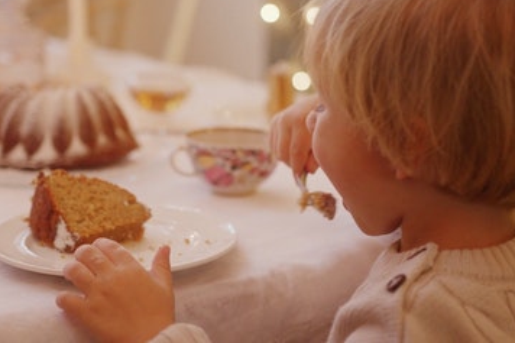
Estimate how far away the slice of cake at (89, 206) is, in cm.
96.1
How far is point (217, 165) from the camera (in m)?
1.197
